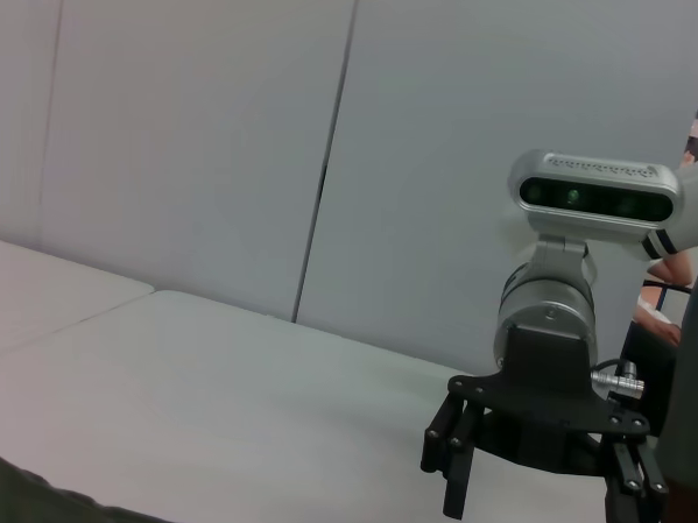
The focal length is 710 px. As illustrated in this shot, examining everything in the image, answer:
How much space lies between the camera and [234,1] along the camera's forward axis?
2.775 ft

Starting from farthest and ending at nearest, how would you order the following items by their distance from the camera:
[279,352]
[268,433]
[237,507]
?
[279,352] → [268,433] → [237,507]

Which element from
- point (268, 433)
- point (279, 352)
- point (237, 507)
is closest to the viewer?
point (237, 507)

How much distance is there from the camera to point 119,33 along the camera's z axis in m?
0.884

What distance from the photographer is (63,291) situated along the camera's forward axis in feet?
2.738

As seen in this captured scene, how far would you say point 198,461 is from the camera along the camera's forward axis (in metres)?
0.531

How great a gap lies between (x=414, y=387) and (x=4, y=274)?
1.658 feet

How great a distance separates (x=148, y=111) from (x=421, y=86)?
1.130 ft

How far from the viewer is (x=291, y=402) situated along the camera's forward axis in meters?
0.665

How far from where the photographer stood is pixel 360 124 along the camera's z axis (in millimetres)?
844

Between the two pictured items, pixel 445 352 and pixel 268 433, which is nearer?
pixel 268 433

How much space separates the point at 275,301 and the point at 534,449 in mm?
584

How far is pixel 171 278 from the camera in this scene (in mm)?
934

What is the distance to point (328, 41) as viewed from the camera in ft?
2.730

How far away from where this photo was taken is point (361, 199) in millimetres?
862

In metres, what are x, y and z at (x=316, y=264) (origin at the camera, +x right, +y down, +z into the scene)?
(-0.041, 0.004, 0.890)

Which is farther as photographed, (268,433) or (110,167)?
(110,167)

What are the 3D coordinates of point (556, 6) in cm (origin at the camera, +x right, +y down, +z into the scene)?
(22.2, -27.4, 77.6)

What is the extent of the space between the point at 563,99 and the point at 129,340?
53.4 centimetres

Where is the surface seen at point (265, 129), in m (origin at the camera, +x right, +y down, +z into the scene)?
(-0.103, -0.162, 0.869)

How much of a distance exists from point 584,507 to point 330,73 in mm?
536

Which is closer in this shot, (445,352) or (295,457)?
(295,457)

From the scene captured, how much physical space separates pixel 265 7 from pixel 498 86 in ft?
0.941
